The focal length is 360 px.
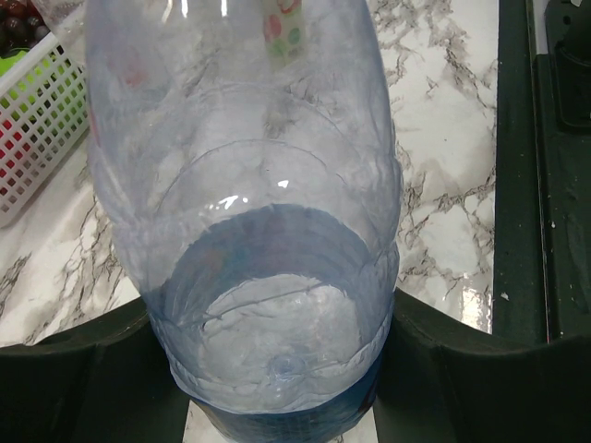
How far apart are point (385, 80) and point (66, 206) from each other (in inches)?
13.56

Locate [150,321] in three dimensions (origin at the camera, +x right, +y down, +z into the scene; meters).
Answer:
(-0.037, 0.024, 0.091)

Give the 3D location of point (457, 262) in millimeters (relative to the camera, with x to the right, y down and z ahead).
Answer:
(114, 26, 257)

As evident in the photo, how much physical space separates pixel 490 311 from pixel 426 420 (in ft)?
0.637

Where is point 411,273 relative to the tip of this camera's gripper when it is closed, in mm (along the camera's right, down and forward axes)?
(87, 15, 109)

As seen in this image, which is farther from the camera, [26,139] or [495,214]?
[26,139]

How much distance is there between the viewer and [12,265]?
0.316 meters

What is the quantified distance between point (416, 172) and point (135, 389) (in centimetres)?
27.5

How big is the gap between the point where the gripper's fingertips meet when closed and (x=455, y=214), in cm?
18.4

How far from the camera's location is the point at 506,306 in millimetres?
240

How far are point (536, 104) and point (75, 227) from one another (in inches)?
17.42

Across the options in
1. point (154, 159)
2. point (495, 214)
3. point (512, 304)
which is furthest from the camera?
point (495, 214)

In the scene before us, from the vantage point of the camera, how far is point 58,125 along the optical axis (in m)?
0.353

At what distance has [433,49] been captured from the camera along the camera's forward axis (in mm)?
389

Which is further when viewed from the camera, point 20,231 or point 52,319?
point 20,231

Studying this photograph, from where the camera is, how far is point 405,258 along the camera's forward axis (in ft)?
0.869

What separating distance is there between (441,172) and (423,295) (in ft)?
0.369

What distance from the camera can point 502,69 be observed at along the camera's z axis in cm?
36.1

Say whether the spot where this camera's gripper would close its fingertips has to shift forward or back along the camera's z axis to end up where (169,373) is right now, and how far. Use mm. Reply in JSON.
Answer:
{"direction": "back", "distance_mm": 47}

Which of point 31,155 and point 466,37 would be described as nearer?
point 31,155

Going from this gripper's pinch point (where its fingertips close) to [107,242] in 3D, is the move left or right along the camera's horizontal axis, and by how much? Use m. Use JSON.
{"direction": "left", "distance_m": 0.160}

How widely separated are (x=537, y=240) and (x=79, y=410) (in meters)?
0.296

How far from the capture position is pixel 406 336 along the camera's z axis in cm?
8.2

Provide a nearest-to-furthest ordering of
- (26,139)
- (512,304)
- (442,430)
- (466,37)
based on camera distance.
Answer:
(442,430) → (512,304) → (26,139) → (466,37)

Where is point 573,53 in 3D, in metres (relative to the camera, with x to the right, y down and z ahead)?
(0.258, -0.161, 0.335)

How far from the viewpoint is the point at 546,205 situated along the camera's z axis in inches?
10.86

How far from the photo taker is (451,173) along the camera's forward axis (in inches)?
11.80
